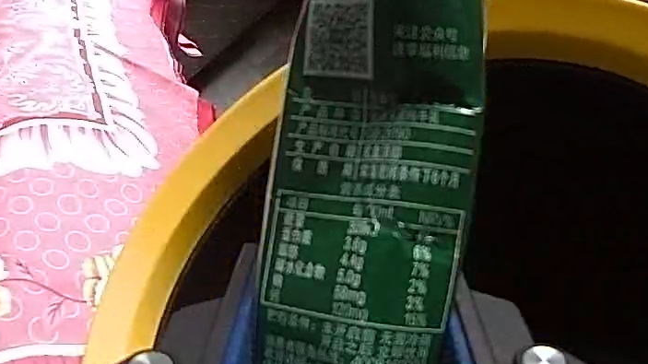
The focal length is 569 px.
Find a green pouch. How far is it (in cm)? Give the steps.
Pixel: (376, 173)
Endpoints: (264, 213), (464, 251)
Size in pixels = sqrt((464 - 264)**2 + (251 - 213)**2) = 204 px
Actual size ~ 3.6 cm
Distance from the camera = focal length * actual size / size in pixels = 569 * 3.6 / 204 = 10.0 cm
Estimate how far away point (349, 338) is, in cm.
9.3
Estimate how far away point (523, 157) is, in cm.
22.0
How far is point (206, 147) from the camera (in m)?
0.241
